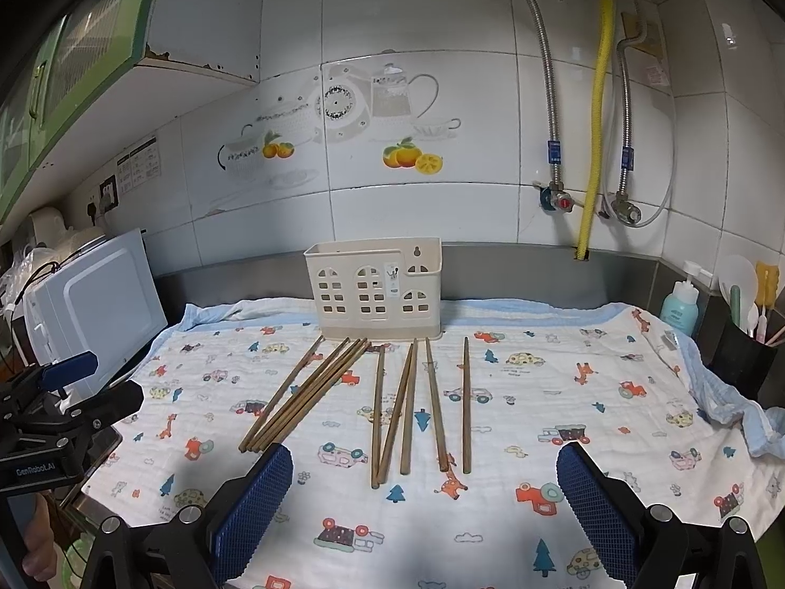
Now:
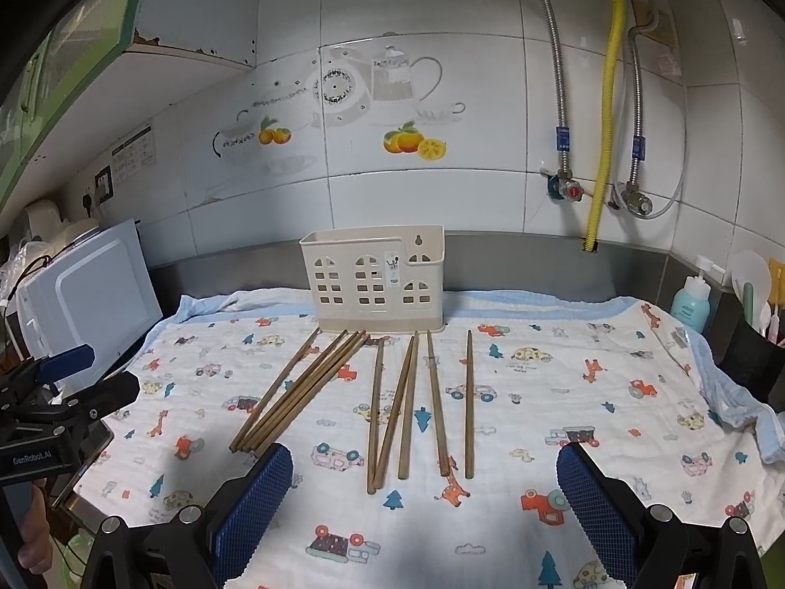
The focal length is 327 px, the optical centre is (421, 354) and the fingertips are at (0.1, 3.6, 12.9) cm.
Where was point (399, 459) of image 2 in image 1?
[401, 456]
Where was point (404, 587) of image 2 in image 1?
[406, 574]
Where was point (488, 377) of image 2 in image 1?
[484, 380]
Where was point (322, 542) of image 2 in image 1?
[329, 533]
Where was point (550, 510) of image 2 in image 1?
[543, 501]
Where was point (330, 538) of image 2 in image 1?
[337, 529]
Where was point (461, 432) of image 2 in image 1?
[458, 431]
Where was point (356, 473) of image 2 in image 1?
[360, 469]
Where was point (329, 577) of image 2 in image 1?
[336, 566]
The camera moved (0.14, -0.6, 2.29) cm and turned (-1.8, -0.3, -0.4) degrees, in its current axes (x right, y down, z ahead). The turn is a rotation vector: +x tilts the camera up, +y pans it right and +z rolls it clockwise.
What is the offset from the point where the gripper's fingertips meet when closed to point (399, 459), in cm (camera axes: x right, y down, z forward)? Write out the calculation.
Match in image 1: (401, 456)
Lens distortion: small
With the camera's turn undone = (401, 456) rotated by (1.8, 0.3, 0.4) degrees = (402, 445)
Parallax in y = 445 − 459 = -14 px
Pixels from centre = 445 − 354 = 91 px
Depth = (focal length × move down − pixels from centre × move ahead) ÷ parallax = (327 × (-0.6) − 91 × 2.29) ÷ (-14) = (-196.2 − 208.39) ÷ (-14) = -404.59 ÷ (-14) = 28.9 cm
Right of the camera ≈ -2.0 cm
Down from the camera ≈ 9.6 cm
From the fingertips = (right, down, depth) − fingertips = (-2.0, 9.6, 28.9) − (0.1, 3.6, 12.9) = (-2.1, 6.0, 16.0) cm
Would the fingertips close on that exact spot? no
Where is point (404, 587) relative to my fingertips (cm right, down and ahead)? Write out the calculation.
Match in image 1: (406, 574)
Lens distortion: too large to triangulate
Depth ≈ 18.9 cm
Right of the camera ≈ -1.2 cm
Down from the camera ≈ 16.6 cm
From the fingertips = (right, down, depth) − fingertips = (-1.2, 16.6, 18.9) − (0.1, 3.6, 12.9) = (-1.3, 13.0, 6.0) cm
Would the fingertips close on that exact spot? no
